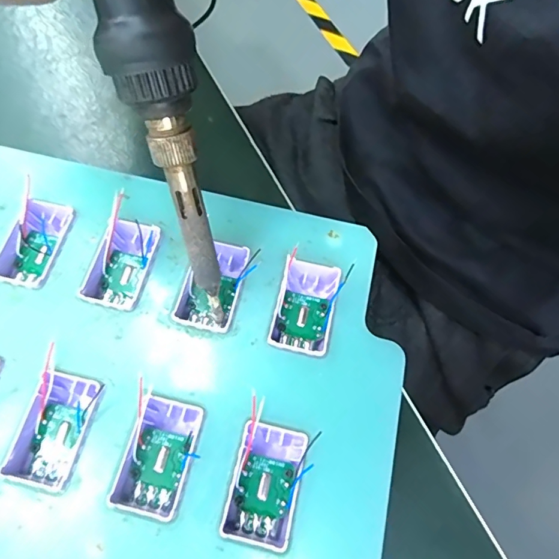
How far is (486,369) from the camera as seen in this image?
37.4cm

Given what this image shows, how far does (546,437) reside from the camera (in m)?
1.233

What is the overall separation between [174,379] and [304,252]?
0.061 m

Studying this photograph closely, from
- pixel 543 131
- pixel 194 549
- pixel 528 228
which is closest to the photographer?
pixel 194 549

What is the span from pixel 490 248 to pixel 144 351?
27.2 cm

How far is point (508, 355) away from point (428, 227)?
12.5 centimetres

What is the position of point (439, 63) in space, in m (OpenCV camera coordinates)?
(0.093, -0.125, 0.259)

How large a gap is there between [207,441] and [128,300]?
0.057 m

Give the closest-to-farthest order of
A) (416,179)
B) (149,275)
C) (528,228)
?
(149,275)
(528,228)
(416,179)

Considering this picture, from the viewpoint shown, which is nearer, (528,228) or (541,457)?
(528,228)

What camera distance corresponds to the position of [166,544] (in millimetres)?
121

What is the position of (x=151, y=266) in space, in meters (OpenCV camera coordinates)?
(-0.044, -0.005, 0.153)

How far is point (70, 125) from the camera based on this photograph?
0.857 ft

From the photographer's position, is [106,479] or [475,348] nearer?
[106,479]

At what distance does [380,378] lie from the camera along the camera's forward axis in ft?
0.463

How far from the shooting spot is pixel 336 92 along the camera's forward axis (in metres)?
0.431

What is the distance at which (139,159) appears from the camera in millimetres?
272

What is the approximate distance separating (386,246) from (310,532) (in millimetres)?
264

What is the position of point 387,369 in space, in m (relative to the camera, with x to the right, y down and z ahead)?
(0.034, 0.028, 0.142)

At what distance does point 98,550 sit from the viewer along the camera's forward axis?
0.392 ft

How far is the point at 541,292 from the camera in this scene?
32.1 centimetres

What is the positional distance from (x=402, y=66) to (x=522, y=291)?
0.585 feet

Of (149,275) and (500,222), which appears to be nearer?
(149,275)
